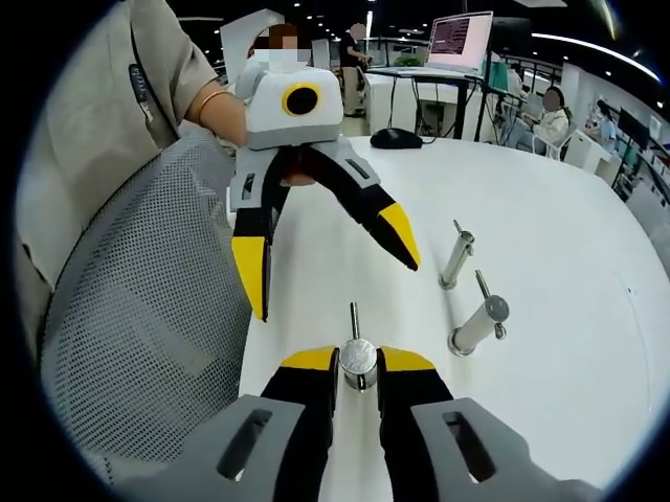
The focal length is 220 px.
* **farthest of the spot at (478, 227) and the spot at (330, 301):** The spot at (478, 227)
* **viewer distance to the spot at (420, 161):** 37 cm
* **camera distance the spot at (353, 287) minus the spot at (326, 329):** 3 cm
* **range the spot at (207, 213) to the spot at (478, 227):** 32 cm
